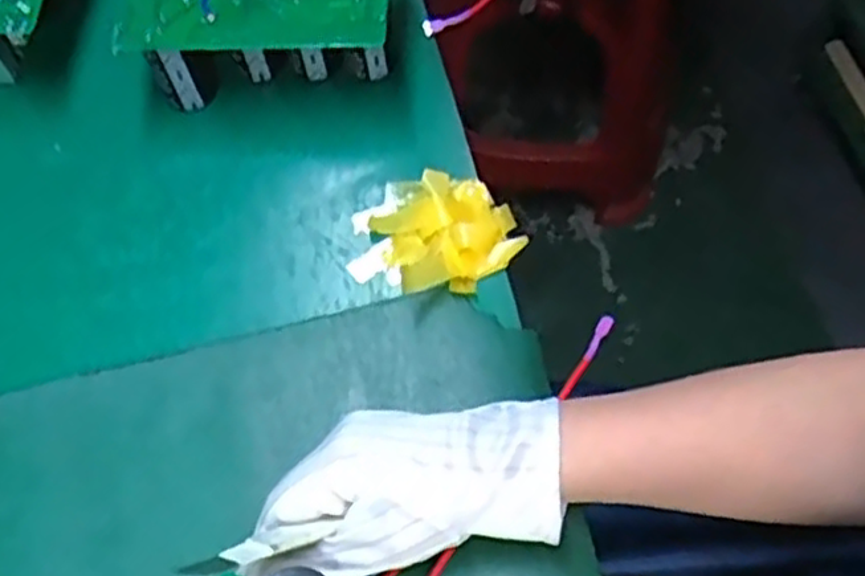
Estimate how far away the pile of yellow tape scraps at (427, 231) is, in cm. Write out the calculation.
Edge pixels: (357, 234), (524, 235)
True size ≈ 9.4 cm
Size in the image = sqrt((524 - 357)^2 + (235 - 234)^2) = 167 px
Focal length ≈ 880 px
Depth = focal length * true size / size in the image = 880 * 9.4 / 167 = 49.5 cm
